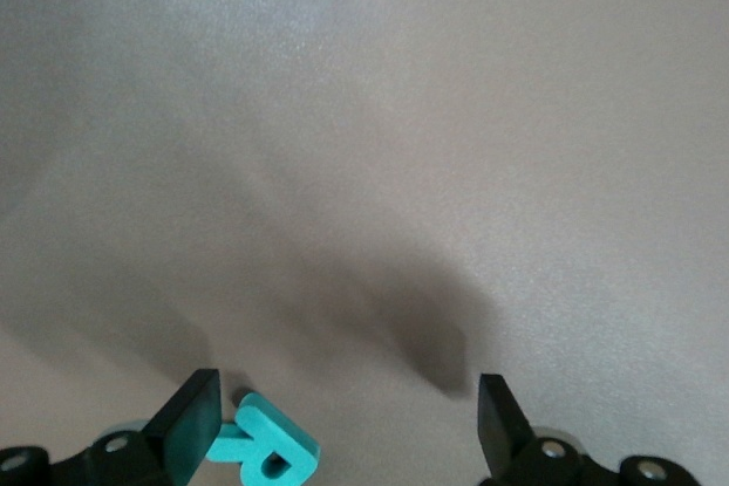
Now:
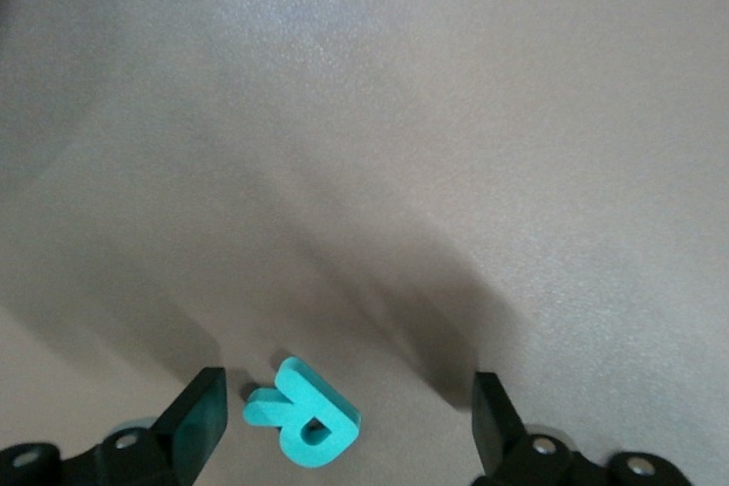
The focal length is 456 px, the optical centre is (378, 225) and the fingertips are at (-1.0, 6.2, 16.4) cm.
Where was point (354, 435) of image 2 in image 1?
[313, 467]
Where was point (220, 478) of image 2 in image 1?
out of view
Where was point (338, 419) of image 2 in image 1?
[297, 453]
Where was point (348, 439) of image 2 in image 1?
[307, 472]
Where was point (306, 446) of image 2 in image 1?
[266, 480]
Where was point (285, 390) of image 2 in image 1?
[245, 427]
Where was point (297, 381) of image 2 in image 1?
[257, 417]
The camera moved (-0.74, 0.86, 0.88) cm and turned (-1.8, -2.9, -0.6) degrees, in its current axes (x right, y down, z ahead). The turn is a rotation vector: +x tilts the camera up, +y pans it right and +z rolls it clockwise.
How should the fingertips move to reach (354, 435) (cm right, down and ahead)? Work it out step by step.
Match in image 1: (313, 467)
Lens distortion: small
Without the rotation = (313, 467) rotated by (1.8, 2.9, 0.6) degrees = (335, 447)
Shift in x = 335 - 354 = -19 px
Pixels from centre = 335 - 378 = -43 px
Depth = (focal length × move right - pixels from centre × move ahead) / shift = (456 × (-0.74) - (-43) × 0.88) / (-19) = (-337.44 - (-37.84)) / (-19) = -299.6 / (-19) = 15.8 cm
Right of the camera = (x - centre x) × depth / focal length = (354 - 378) × 15.8 / 456 = -0.8 cm
Down from the camera = (y - centre y) × depth / focal length = (435 - 225) × 15.8 / 456 = 7.3 cm
Offset = (right, down, depth) - fingertips = (-0.8, 7.3, 15.8) - (-1.0, 6.2, 16.4) = (0.2, 1.1, -0.6) cm
Between the fingers? maybe
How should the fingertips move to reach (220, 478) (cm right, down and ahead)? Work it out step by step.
Match in image 1: out of view, so can't triangulate
Depth ≈ 16.2 cm
Right of the camera = (x - centre x) × depth / focal length = (220 - 378) × 16.2 / 456 = -5.6 cm
Down from the camera = (y - centre y) × depth / focal length = (478 - 225) × 16.2 / 456 = 9.0 cm
Offset = (right, down, depth) - fingertips = (-5.6, 9.0, 16.2) - (-1.0, 6.2, 16.4) = (-4.6, 2.8, -0.2) cm
Between the fingers? no
